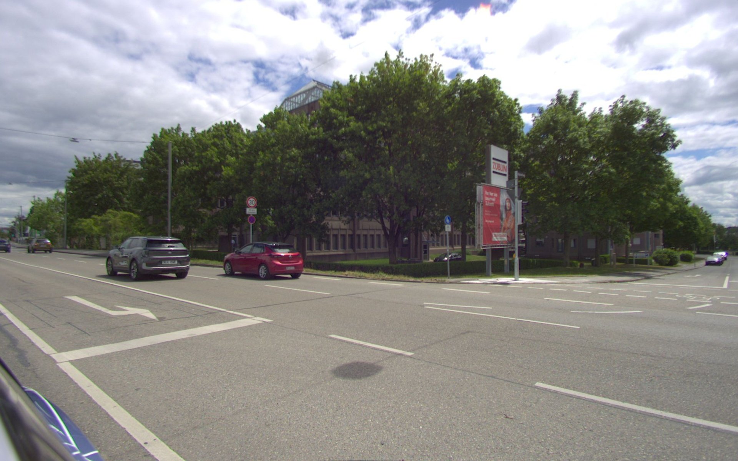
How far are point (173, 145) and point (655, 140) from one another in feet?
128

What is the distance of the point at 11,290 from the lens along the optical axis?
11374 mm

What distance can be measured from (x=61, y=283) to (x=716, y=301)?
1968cm

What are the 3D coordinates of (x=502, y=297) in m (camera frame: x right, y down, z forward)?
(3.66, 1.76, 10.12)

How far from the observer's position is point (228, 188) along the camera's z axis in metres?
31.5

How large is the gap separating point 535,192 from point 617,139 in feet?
20.3

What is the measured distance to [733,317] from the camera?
734 centimetres

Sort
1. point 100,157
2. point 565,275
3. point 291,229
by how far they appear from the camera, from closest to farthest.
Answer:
point 565,275 < point 291,229 < point 100,157

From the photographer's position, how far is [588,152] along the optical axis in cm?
2281

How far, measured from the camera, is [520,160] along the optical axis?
24.8m

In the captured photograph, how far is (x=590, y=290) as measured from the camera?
12357mm

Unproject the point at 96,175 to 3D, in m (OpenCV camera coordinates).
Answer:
(-39.20, -7.63, 56.35)

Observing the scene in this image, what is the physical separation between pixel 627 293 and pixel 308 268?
10490 mm

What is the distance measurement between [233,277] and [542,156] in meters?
19.0

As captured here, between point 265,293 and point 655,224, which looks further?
point 655,224

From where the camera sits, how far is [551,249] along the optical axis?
1913 inches

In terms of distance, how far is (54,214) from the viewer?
71498 millimetres

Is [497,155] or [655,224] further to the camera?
[655,224]

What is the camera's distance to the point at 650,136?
22.1 metres

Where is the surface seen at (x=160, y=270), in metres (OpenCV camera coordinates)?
(-6.58, 1.29, 12.44)

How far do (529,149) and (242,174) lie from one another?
2049 centimetres

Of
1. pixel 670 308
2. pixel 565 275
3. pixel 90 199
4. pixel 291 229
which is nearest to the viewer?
pixel 670 308

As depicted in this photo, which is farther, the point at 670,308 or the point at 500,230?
the point at 500,230
